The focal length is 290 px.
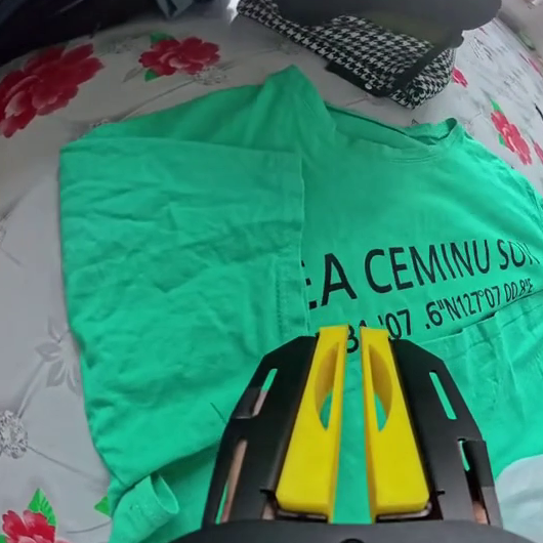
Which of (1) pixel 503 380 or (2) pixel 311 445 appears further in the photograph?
(1) pixel 503 380

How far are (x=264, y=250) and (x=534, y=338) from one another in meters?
0.378

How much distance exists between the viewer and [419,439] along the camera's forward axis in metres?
0.061

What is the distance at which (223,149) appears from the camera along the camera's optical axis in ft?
0.851

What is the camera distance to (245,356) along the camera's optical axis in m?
0.210

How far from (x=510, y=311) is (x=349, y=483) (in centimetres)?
29.3

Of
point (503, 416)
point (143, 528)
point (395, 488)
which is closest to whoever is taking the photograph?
point (395, 488)

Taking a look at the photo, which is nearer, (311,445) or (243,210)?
(311,445)

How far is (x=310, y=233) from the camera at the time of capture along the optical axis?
0.251 m

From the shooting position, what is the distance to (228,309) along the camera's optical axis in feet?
0.715

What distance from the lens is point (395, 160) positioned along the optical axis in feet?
0.991

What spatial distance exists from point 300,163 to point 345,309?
0.144m

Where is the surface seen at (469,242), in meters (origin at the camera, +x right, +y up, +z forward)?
(0.233, 0.045, 0.294)

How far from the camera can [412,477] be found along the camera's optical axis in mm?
51

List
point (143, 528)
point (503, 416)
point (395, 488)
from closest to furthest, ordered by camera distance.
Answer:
point (395, 488), point (143, 528), point (503, 416)

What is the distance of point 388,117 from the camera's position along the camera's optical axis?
0.341 m

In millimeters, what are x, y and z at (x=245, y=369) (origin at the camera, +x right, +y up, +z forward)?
(-21, -70, 207)

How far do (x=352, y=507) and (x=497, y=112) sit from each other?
791mm

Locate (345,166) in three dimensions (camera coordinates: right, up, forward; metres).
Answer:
(0.069, 0.108, 0.282)

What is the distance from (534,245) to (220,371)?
479 mm

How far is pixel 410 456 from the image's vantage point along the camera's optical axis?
57mm

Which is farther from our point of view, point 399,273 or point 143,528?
point 399,273

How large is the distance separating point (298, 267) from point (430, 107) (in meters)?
0.375
